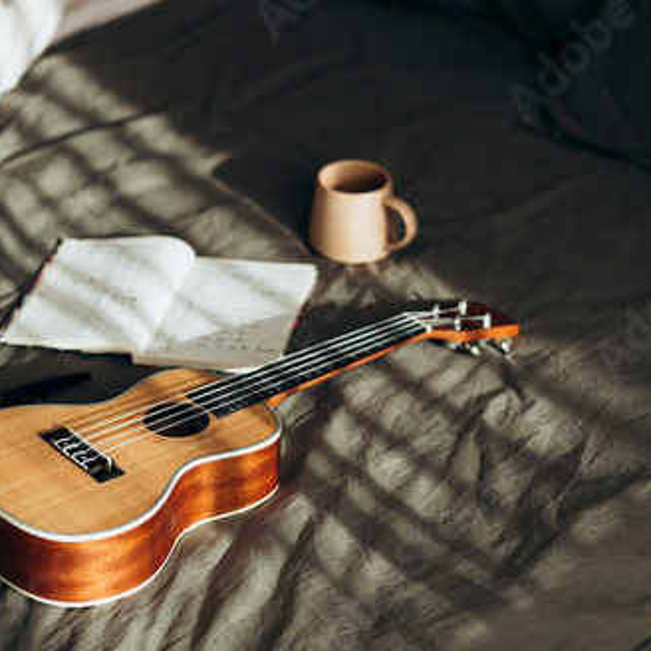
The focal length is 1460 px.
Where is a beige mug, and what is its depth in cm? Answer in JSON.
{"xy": [358, 213], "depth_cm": 145.8}
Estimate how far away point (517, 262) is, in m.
1.481
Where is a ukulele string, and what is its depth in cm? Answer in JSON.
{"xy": [249, 376], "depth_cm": 129.4}
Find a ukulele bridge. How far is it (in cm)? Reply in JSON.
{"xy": [82, 453], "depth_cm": 119.3}
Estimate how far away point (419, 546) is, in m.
1.202
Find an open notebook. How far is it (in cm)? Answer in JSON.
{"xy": [161, 304], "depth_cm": 141.3}
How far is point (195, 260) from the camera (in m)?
1.484
